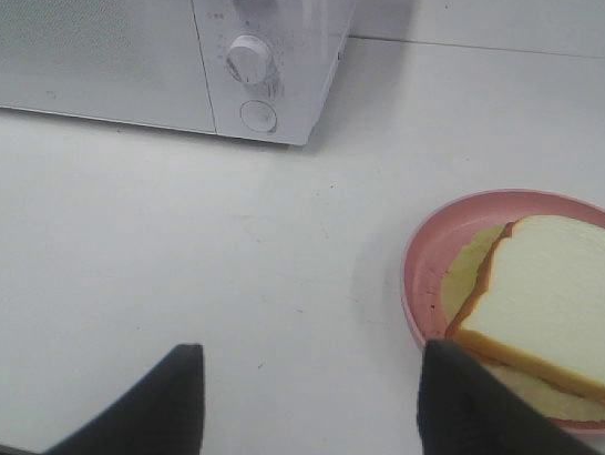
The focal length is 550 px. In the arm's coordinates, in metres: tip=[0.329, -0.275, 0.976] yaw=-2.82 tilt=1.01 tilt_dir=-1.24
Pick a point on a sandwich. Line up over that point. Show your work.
Sandwich: pixel (554, 315)
Where the gripper would land: below the picture
Error right in the picture ~ 0.160 m
Error up in the picture ~ 0.130 m
Picture right, in the arm's axes = (cos(yaw), sin(yaw)) = (cos(-2.82), sin(-2.82)) = (-0.949, -0.316)
Picture up, in the arm's axes = (-sin(yaw), cos(yaw)) = (0.316, -0.949)
Move = error right * picture right + error up * picture up = 0.160 * (-0.949, -0.316) + 0.130 * (0.316, -0.949) = (-0.111, -0.174) m
New position = tip + move = (0.329, -0.275) + (-0.111, -0.174) = (0.218, -0.449) m
Length of the move = sqrt((-0.111)**2 + (-0.174)**2) = 0.206 m
Lined up before the move (within 0.02 m)? 0.206 >= 0.02, so no
